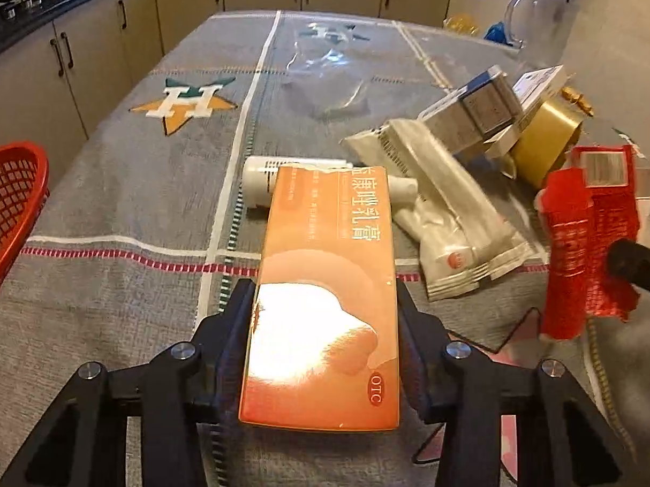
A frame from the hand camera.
farther one between the orange medicine box seen at column 329, row 231 and the brown tape roll seen at column 545, row 140: The brown tape roll
true width of the orange medicine box seen at column 329, row 231: 45 millimeters
nearest to cam (the grey carton seen at column 478, row 108|the red carton seen at column 586, row 235): The red carton
the grey cloth-covered table seen at column 108, row 220 depth estimate: 171 millimeters
